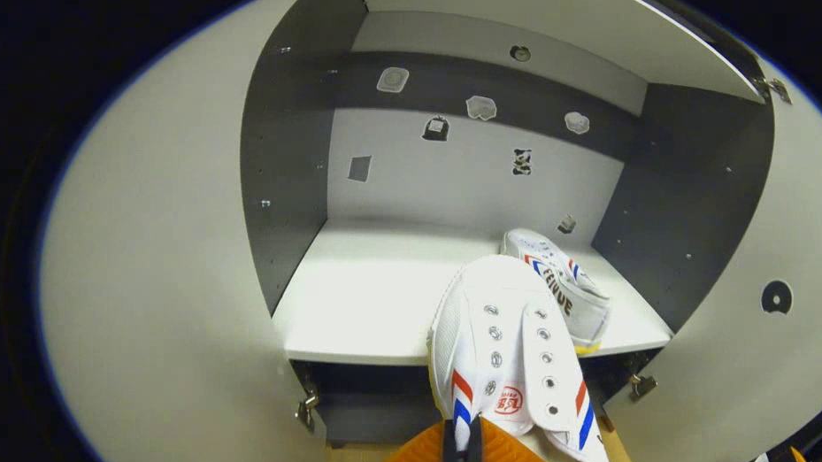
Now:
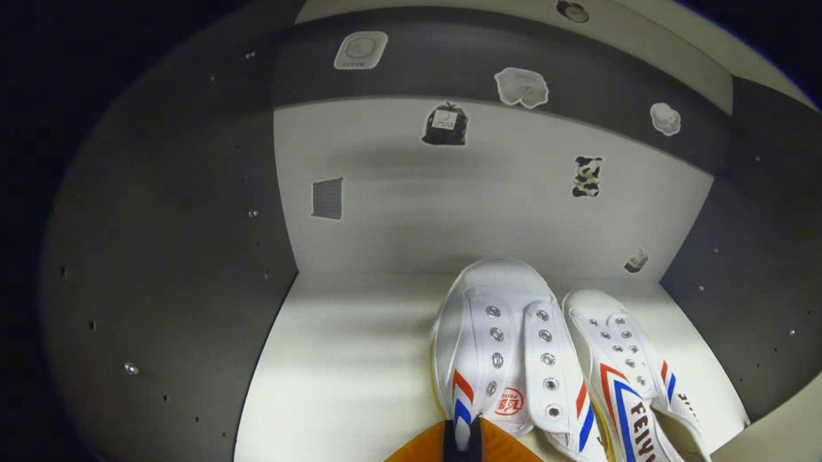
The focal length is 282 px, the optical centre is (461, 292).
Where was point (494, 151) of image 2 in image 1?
[464, 145]
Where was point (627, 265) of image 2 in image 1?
[560, 227]
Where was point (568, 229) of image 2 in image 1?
[510, 196]
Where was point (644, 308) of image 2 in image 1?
[571, 253]
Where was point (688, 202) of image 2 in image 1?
[601, 180]
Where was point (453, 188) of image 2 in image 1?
[437, 166]
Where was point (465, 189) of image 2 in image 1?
[445, 168]
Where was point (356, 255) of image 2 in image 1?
[371, 207]
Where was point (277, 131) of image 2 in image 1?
[334, 123]
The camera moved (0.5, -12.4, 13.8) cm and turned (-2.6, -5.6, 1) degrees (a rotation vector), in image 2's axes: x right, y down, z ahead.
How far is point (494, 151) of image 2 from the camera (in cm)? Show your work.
Match in image 1: (464, 145)
Lens distortion: too large to triangulate
Depth ≈ 21.5 cm
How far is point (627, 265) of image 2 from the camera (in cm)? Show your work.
Match in image 1: (560, 227)
Lens distortion: too large to triangulate
Depth ≈ 32.6 cm
